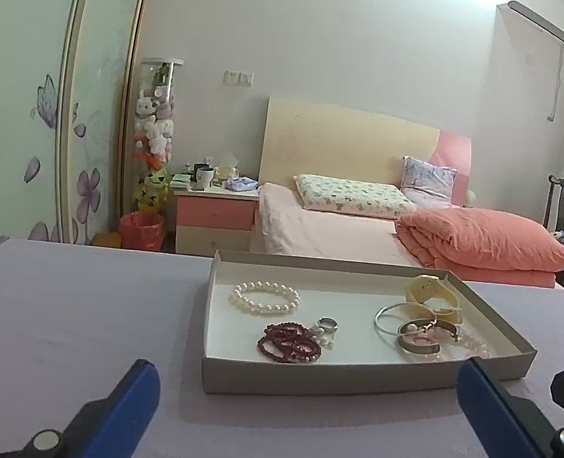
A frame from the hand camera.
In this picture, how far from the camera is the point at (267,31)? No need to be exact.
roughly 206 cm

From the viewpoint of this shot, is the point at (389,74) under 100 cm away?
no

What's the camera's distance to the point at (539,426)? No need to be exact.
roughly 6 cm

How far from the point at (389,74) is the point at (282,288)? No need to be exact.
roughly 225 cm

Which one is closer to the lens, the point at (417,375) or the point at (10,297), in this image?
the point at (417,375)

Report the point-to-point distance between the point at (10,297) and the point at (417,375). No need to be exact.
roughly 43 cm

distance from camera to the point at (282,288)? No need to be exact.
roughly 43 cm

